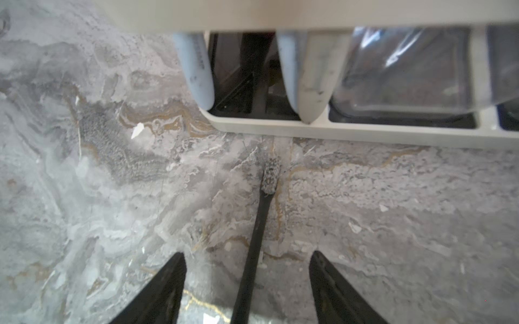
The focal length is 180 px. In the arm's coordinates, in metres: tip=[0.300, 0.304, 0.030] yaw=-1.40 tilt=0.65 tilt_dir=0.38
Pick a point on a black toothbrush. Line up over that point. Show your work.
Black toothbrush: pixel (272, 166)
Spot straight below the gripper: (254, 252)
Gap right in the picture ~ 0.012 m
Gap up in the picture ~ 0.050 m
Picture right, in the arm's axes = (cos(yaw), sin(yaw)) = (cos(-1.40), sin(-1.40)) = (0.170, -0.985)
Picture up, in the arm's axes = (-sin(yaw), cos(yaw)) = (0.985, 0.170)
Move = gap right * picture right + gap up * picture up = 0.012 * (0.170, -0.985) + 0.050 * (0.985, 0.170) = (0.051, -0.003) m
Goal = tip + move = (0.300, 0.304) + (0.051, -0.003) = (0.351, 0.301) m
Length of the move = sqrt(0.051**2 + (-0.003)**2) = 0.051 m
Lined up before moving (within 0.02 m)? 0.051 >= 0.02, so no
